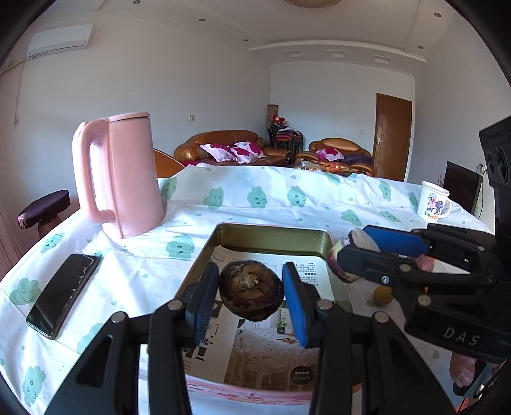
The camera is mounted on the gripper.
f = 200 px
**Would the pink kettle need a longer hook than the dark brown wrinkled fruit at pixel [251, 294] to pull it in to the camera?**
yes

**Would shoving the pink kettle leftward bring it closer to the middle of the picture?**
no

**Of two statements, 'the pink kettle is left of the centre' and 'the pink kettle is right of the centre', which is true, the second or the first?**
the first

**If a loop walks image rows from top to bottom, which of the dark brown wrinkled fruit at pixel [251, 294] or the pink kettle does it hit first?**
the pink kettle

**Does the pink kettle miss out on being the more distant of it and the dark brown wrinkled fruit at pixel [251, 294] from the lens?**
no

